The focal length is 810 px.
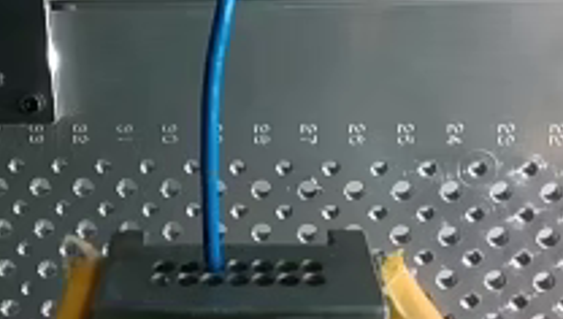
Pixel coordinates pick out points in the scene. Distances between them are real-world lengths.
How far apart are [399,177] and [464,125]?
1.33 inches

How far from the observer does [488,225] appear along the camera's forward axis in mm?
353

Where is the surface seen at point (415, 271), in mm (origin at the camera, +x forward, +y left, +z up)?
(360, -58, -49)

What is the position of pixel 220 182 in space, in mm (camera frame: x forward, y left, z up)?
(354, 27, -10)

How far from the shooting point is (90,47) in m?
0.341

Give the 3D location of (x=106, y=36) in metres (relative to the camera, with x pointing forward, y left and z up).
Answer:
(0.340, 0.074, 0.052)

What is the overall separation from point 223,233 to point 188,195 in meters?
0.024

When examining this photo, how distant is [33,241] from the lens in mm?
367

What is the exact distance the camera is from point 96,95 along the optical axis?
34.7cm

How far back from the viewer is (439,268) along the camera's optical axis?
1.179ft

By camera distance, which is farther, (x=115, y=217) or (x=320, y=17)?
(x=115, y=217)

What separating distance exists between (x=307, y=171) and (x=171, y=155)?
0.059 m

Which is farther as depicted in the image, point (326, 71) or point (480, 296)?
point (480, 296)

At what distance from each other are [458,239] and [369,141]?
0.190 feet

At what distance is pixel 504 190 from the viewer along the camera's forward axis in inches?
13.80

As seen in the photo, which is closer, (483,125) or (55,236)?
(483,125)

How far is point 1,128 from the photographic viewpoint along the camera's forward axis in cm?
35.3

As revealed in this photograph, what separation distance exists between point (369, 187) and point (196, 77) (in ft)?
0.287

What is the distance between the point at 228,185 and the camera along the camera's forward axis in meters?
0.354

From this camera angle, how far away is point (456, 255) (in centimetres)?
35.7

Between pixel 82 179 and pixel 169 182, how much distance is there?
3.9 centimetres
